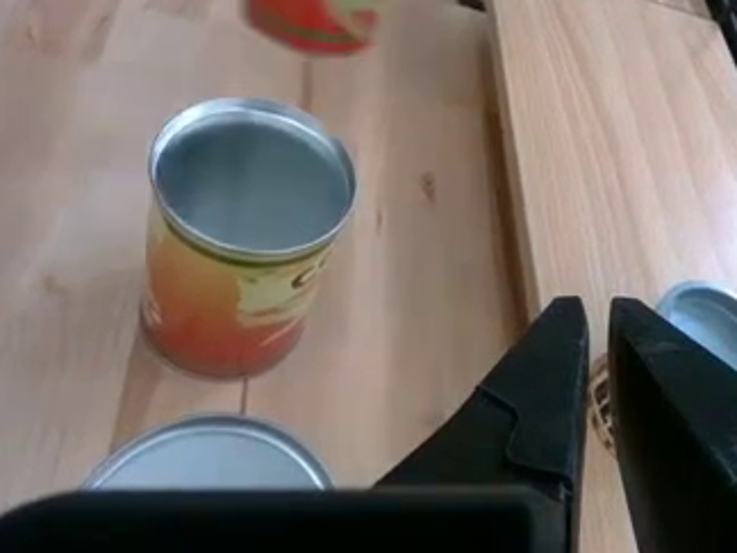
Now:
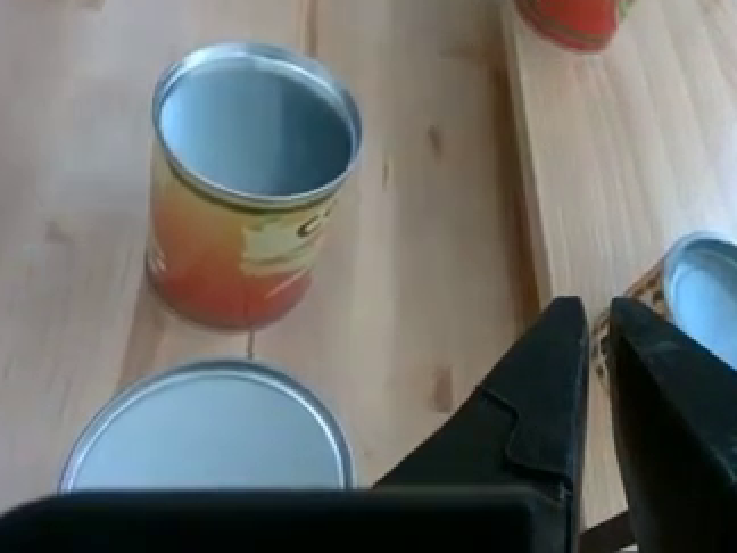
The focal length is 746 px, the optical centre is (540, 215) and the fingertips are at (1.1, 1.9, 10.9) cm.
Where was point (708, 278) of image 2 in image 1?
[700, 326]
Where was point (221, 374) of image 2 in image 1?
[217, 430]
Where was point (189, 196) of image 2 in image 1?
[184, 250]
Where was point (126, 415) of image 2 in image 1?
[122, 470]
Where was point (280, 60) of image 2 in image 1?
[275, 113]
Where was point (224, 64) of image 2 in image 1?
[220, 119]
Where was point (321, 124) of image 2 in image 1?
[315, 176]
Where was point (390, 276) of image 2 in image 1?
[383, 324]
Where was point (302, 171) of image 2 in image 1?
[296, 223]
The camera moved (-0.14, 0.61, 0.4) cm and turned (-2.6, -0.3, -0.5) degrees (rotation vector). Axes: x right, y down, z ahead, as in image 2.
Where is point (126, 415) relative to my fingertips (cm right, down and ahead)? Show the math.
Same point in image 1: (122, 470)
Lens distortion: small, but the shift is too small to rely on once the turn is undone
Depth by eye ≈ 18.6 cm
Right of the camera = (x - centre x) × depth / focal length = (126 - 540) × 18.6 / 746 = -10.3 cm
Down from the camera = (y - centre y) × depth / focal length = (415 - 215) × 18.6 / 746 = 5.0 cm
Offset = (right, down, depth) - fingertips = (-10.3, 5.0, 18.6) - (1.1, 1.9, 10.9) = (-11.4, 3.1, 7.7) cm
Is that point where the fingertips would close? no
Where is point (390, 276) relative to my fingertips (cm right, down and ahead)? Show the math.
Same point in image 1: (383, 324)
Lens distortion: small, but the shift is too small to rely on once the turn is undone
Depth by eye ≈ 35.0 cm
Right of the camera = (x - centre x) × depth / focal length = (390 - 540) × 35.0 / 746 = -7.0 cm
Down from the camera = (y - centre y) × depth / focal length = (276 - 215) × 35.0 / 746 = 2.9 cm
Offset = (right, down, depth) - fingertips = (-7.0, 2.9, 35.0) - (1.1, 1.9, 10.9) = (-8.1, 1.0, 24.1) cm
Is that point where the fingertips would close? no
